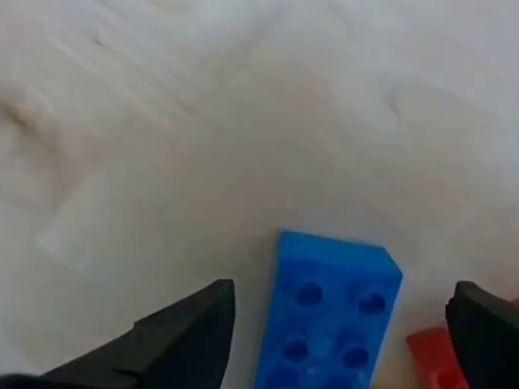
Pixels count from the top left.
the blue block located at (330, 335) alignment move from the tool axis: 0.1 inches to the left, 0.3 inches down
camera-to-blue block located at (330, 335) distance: 4.2 inches
